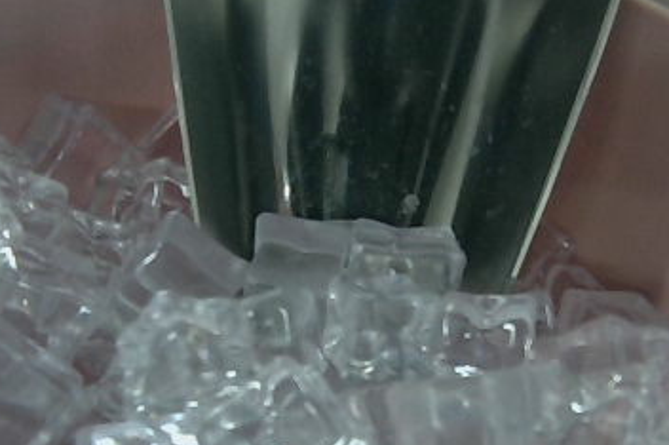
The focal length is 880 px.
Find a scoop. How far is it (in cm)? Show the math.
Location: (447, 86)
Endpoints: (177, 74), (592, 74)
Apparent size = 592 − 177 = 415 px
Real size ≈ 8.9 cm
Depth = focal length × real size ÷ apparent size = 880 × 8.9 ÷ 415 = 18.9 cm
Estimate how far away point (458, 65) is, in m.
0.19
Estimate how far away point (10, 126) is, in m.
0.20
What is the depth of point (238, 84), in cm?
19.0
